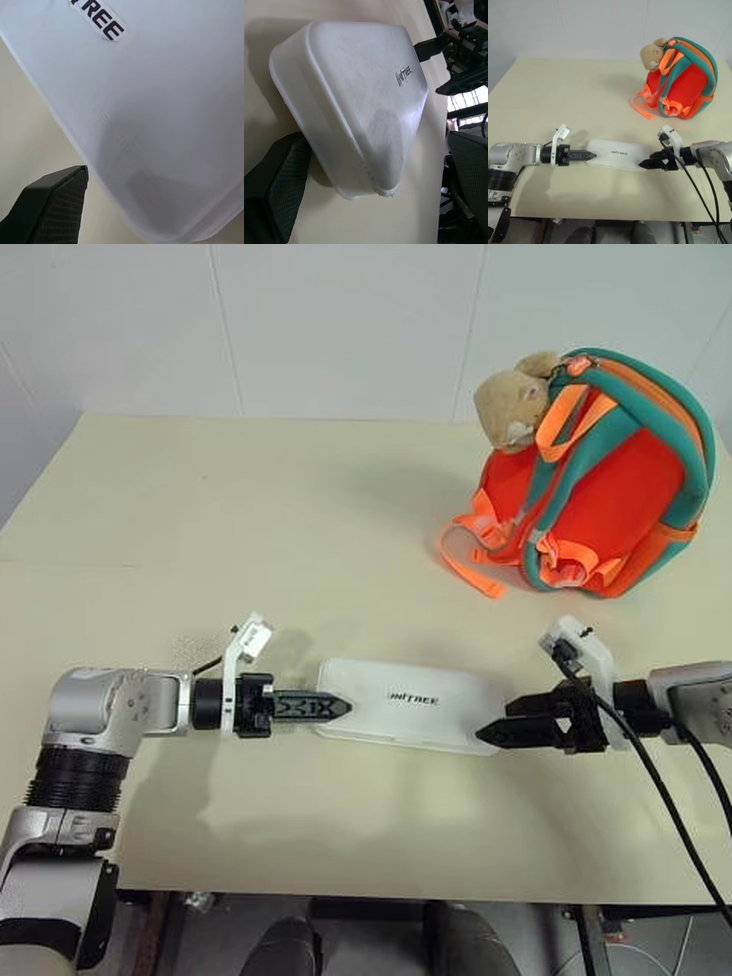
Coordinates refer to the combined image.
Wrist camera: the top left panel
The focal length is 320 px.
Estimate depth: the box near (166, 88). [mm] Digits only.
104
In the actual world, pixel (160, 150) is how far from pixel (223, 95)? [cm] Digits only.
2.5
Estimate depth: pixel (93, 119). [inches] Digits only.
4.4
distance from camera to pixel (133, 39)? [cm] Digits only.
11.8
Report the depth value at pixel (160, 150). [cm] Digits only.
9.8
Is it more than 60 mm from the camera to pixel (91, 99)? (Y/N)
Y
